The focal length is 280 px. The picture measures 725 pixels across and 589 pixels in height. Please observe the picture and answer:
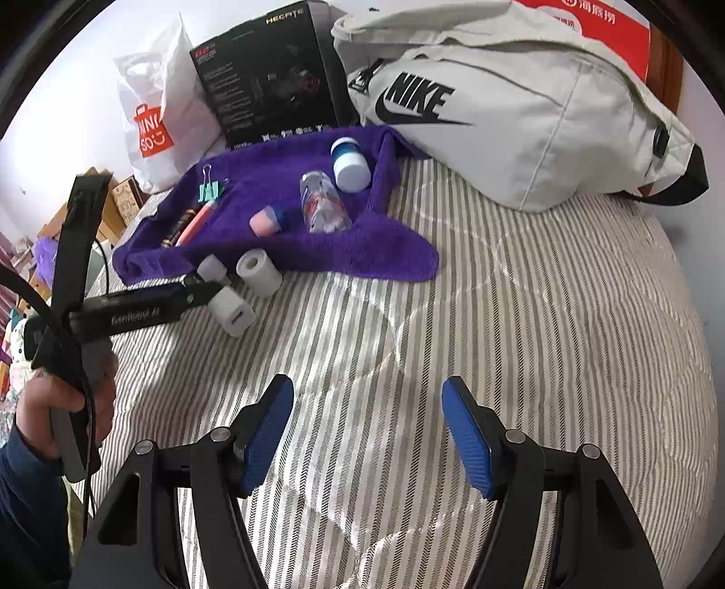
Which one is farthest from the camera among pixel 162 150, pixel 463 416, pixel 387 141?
pixel 162 150

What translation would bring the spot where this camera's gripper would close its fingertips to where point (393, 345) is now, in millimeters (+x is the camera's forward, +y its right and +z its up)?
(57, 16, 11)

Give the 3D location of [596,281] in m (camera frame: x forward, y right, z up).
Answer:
(0.182, 0.199, 0.023)

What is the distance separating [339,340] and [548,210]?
24.6cm

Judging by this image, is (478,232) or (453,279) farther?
(478,232)

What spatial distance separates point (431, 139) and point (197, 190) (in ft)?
1.16

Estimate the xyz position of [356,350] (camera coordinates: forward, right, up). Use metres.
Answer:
(0.188, -0.008, -0.029)

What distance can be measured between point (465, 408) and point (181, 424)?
211 mm

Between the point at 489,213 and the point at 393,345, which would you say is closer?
the point at 393,345

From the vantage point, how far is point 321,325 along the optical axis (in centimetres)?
20.3

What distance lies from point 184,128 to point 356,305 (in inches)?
17.11

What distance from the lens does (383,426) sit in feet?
0.52

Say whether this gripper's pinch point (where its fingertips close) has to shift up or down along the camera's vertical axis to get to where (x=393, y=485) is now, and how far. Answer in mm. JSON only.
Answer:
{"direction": "down", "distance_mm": 66}

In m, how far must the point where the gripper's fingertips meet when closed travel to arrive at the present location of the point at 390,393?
0.04

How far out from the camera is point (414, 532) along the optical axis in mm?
120

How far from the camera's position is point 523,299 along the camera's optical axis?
0.19m

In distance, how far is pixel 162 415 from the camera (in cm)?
17.9

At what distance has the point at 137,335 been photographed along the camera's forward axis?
0.23 metres

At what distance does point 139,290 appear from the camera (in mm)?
149

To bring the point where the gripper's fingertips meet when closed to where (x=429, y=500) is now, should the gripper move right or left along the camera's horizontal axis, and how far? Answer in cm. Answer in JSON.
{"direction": "right", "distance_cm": 3.4}

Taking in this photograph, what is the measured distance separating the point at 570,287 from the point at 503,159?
12.1 cm

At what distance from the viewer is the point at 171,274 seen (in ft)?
0.85

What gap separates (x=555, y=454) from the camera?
66 millimetres

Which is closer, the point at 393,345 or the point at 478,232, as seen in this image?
the point at 393,345

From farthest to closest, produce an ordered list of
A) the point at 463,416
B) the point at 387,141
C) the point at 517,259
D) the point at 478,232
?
the point at 387,141, the point at 478,232, the point at 517,259, the point at 463,416

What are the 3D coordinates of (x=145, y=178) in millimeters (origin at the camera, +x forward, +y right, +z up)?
(377, -443, 259)

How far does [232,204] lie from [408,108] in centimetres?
24.0
